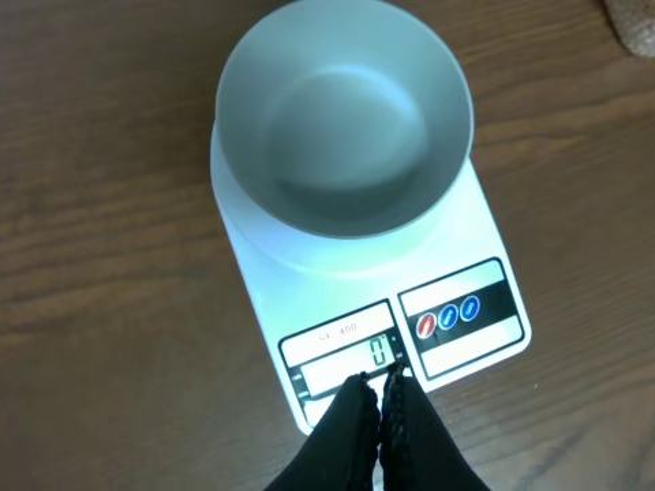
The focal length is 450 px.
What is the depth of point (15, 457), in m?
0.24
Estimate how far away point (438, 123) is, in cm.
23.8
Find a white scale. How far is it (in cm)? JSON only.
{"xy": [403, 293], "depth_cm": 26.0}
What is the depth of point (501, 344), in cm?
27.1
